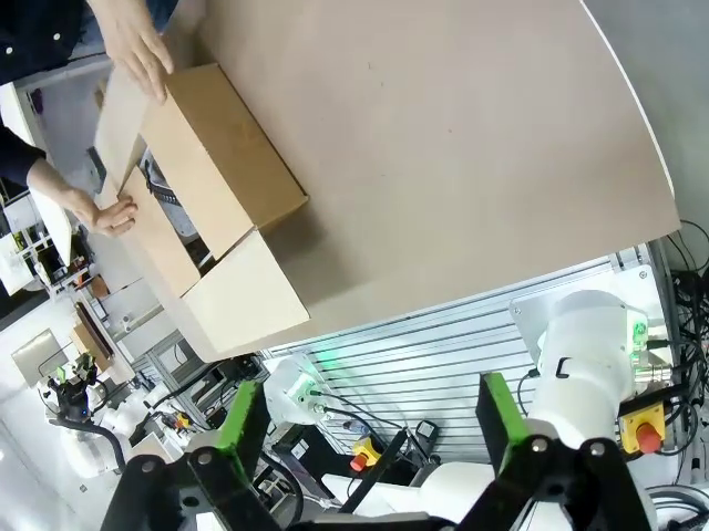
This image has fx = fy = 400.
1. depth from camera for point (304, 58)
16.9 inches
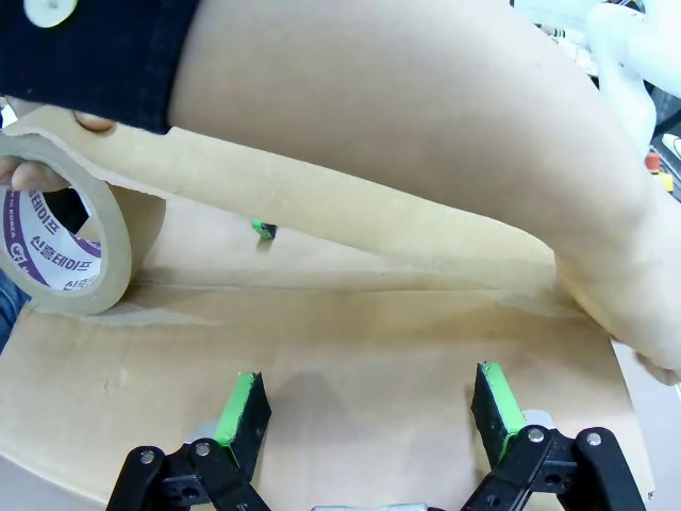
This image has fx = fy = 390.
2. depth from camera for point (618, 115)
19.0 inches
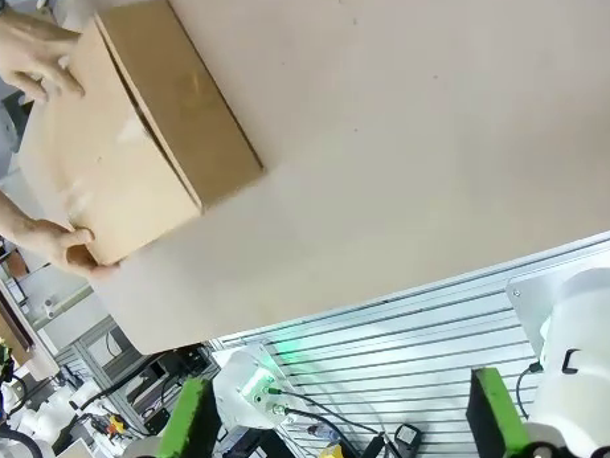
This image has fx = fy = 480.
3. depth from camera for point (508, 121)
14.3 inches
